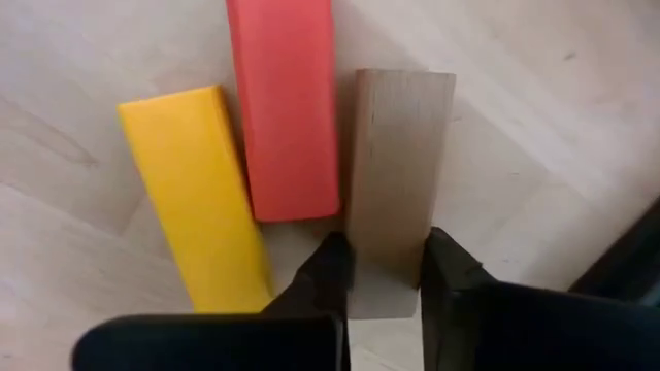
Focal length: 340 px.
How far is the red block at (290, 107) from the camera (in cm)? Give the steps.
Real size ~ 2.3 cm
Endpoints: (241, 112), (334, 103)
Apparent size = sqrt((334 - 241)**2 + (112 - 103)**2) = 93 px
Depth = focal length * real size / apparent size = 340 * 2.3 / 93 = 8.4 cm
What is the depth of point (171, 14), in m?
0.08
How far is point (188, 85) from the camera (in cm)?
8.9
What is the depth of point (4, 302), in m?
0.10
